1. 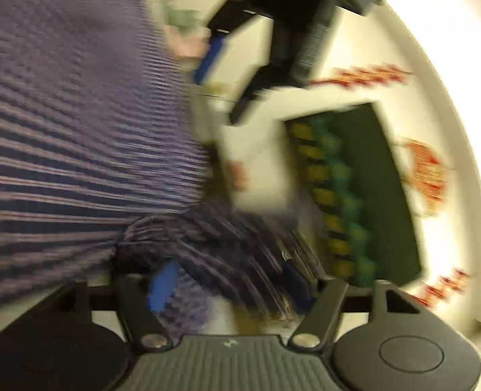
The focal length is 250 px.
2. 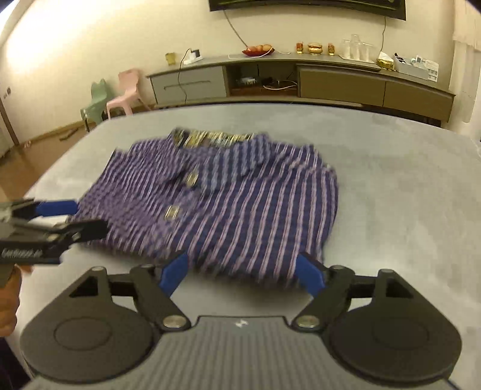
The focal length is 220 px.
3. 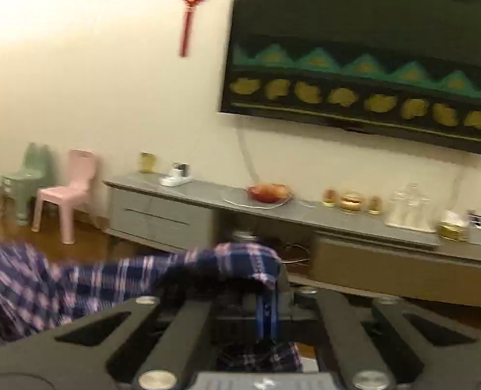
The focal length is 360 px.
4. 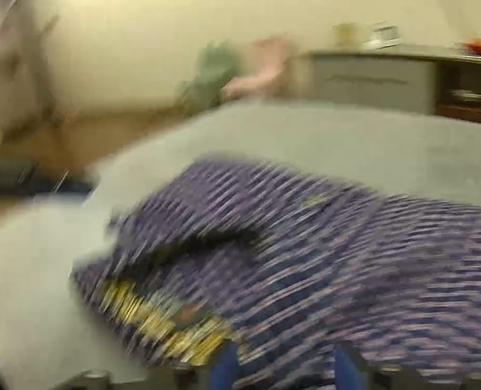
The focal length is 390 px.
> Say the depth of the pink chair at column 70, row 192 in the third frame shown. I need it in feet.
It's 7 feet away.
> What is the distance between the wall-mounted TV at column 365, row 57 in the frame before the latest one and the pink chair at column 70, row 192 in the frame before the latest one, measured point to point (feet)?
Estimated: 6 feet.
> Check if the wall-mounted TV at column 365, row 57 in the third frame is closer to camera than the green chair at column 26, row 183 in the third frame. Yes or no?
yes
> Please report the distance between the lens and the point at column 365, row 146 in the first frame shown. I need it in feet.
6 feet.
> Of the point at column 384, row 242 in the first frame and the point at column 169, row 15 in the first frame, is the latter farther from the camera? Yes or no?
yes
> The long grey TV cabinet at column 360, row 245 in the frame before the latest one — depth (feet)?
Maybe 5 feet.
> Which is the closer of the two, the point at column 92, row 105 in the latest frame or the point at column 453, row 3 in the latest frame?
The point at column 453, row 3 in the latest frame is closer to the camera.
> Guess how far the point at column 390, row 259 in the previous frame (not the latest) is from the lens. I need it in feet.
About 5 feet from the camera.
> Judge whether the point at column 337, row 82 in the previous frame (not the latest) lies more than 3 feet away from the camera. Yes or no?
yes
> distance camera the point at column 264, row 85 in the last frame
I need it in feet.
Approximately 7 feet.
